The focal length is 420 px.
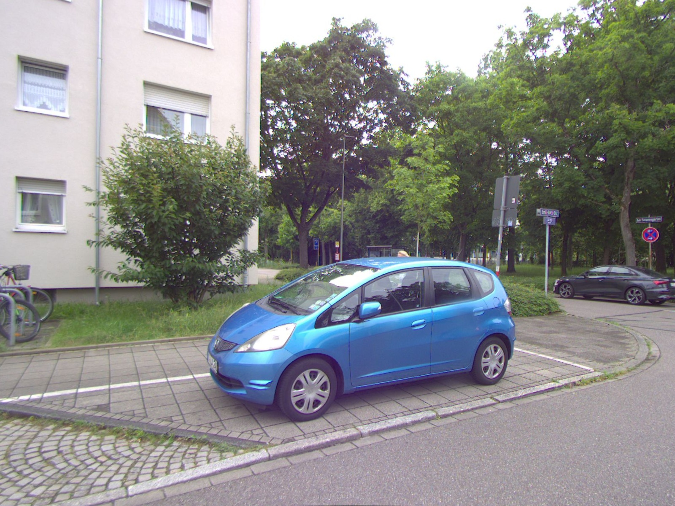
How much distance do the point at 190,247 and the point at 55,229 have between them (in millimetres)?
3534

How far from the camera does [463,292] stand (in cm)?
544

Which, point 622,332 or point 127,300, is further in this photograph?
point 127,300

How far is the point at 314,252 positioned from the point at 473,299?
2330 inches

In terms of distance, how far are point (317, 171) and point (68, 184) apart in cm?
1486

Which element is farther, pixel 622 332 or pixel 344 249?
pixel 344 249

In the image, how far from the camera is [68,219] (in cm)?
1061

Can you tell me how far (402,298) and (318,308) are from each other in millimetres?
1434

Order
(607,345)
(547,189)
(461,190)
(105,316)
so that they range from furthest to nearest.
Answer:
(461,190), (547,189), (105,316), (607,345)

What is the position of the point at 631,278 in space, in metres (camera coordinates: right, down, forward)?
(10.69, 0.88, 14.67)

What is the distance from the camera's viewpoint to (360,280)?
4355 millimetres

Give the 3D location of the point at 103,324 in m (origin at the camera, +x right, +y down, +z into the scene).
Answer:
(-4.07, 1.20, 7.41)

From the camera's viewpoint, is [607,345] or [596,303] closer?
[607,345]

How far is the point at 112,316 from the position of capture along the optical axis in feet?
27.3

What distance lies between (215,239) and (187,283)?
1122 millimetres

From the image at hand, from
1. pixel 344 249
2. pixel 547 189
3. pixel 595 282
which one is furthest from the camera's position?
pixel 344 249

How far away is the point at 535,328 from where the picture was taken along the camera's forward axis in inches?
347

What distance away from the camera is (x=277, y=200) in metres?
26.3

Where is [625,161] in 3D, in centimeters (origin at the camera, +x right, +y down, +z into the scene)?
(1322, -405, 1854)

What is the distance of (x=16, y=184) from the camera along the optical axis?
10.3 metres

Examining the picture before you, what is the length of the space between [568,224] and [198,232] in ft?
81.7

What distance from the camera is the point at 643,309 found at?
12446 mm

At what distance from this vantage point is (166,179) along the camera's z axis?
326 inches
